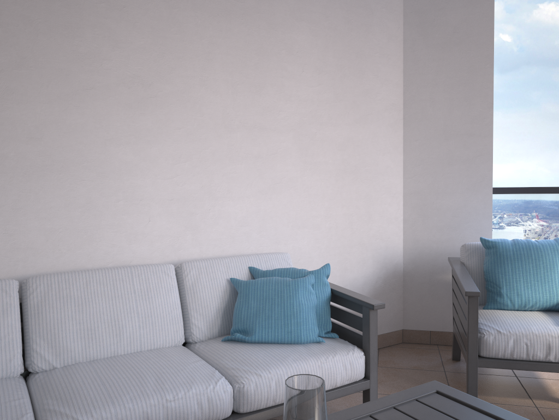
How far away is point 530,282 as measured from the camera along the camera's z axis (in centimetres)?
270

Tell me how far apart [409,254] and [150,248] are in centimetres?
184

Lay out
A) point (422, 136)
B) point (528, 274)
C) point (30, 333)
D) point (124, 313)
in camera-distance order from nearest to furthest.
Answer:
point (30, 333)
point (124, 313)
point (528, 274)
point (422, 136)

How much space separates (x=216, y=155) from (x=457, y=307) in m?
1.67

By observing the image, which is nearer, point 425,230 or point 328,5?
point 328,5

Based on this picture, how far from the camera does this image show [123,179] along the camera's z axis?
239 centimetres

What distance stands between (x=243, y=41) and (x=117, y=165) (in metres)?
1.00

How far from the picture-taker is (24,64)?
215 cm

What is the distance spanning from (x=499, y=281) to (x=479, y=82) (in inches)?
53.6

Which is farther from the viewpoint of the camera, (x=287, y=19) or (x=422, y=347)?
(x=422, y=347)

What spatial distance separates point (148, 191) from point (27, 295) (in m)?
0.74

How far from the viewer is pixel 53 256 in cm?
224

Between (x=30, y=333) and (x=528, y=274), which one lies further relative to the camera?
(x=528, y=274)

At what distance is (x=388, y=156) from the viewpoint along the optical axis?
3327 millimetres

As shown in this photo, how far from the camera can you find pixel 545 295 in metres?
2.66

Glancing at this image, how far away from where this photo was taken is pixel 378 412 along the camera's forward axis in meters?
1.41

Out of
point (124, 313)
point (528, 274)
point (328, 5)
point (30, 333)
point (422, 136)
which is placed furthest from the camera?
point (422, 136)

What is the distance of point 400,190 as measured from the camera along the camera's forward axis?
340 centimetres

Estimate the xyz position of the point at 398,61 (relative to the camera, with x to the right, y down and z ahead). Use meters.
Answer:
(0.82, -1.02, 3.35)

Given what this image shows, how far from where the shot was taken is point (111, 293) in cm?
214

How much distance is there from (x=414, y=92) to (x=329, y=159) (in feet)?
2.80

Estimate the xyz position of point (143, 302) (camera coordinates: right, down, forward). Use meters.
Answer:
(-0.62, 0.42, 2.20)

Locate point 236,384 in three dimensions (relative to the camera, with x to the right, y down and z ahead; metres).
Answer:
(-0.17, 0.68, 1.88)
